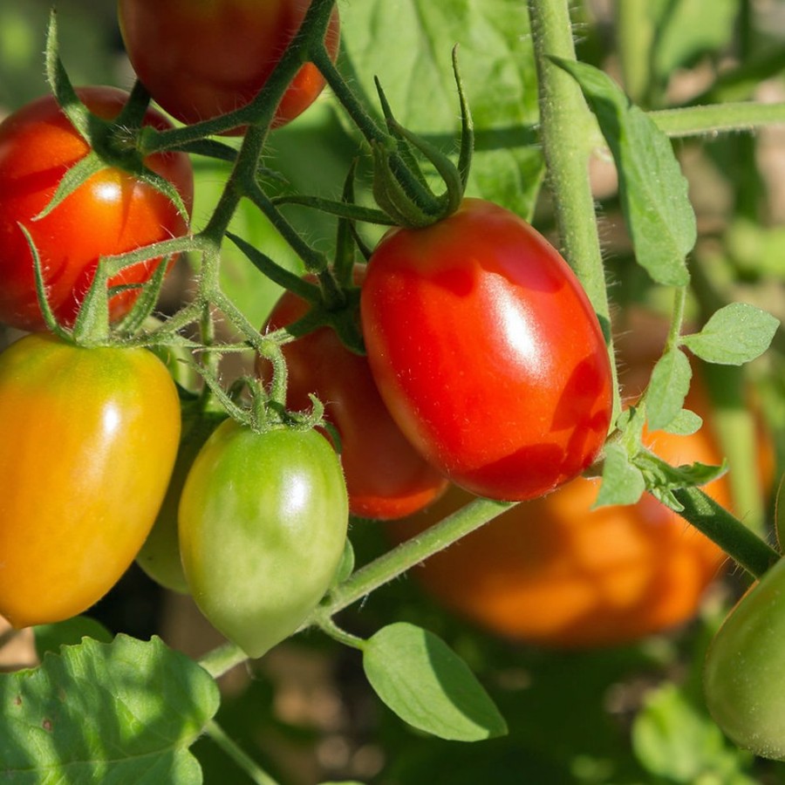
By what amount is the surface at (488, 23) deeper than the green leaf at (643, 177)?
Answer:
156 mm.
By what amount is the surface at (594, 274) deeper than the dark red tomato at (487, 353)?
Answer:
52 mm.
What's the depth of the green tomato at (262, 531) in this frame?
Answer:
344 mm.
